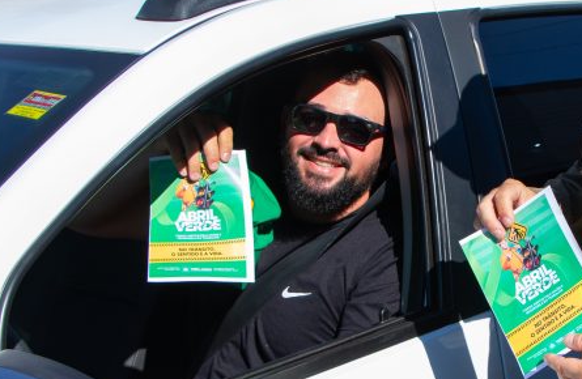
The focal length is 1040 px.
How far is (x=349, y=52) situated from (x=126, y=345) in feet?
2.80

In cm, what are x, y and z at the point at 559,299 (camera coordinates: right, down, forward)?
(45, 19, 172)

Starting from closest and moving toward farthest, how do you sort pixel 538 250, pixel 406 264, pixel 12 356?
pixel 12 356, pixel 538 250, pixel 406 264

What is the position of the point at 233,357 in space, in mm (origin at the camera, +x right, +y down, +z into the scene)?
(-119, 352, 2202)

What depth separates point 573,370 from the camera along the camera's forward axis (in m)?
1.64

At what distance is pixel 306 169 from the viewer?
233 cm

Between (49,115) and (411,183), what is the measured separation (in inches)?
30.2

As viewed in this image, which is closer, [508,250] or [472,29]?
[508,250]

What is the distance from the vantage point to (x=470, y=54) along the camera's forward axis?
2125 mm

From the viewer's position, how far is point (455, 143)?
2057 mm

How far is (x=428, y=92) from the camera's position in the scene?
2053 millimetres

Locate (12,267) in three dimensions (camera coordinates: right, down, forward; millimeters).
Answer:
(-397, 111, 1525)

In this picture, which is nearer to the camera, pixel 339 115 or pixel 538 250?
pixel 538 250

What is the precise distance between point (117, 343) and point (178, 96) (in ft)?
2.98

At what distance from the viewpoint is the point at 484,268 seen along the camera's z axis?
1825 mm

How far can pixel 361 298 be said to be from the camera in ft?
7.00

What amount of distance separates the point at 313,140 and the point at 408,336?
0.56m

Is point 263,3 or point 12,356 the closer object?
point 12,356

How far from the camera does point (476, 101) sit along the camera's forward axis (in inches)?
83.1

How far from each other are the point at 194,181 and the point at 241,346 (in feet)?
1.35

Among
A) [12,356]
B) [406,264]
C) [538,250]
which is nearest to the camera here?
[12,356]

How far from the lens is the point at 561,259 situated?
1.72 m

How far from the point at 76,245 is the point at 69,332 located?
207mm
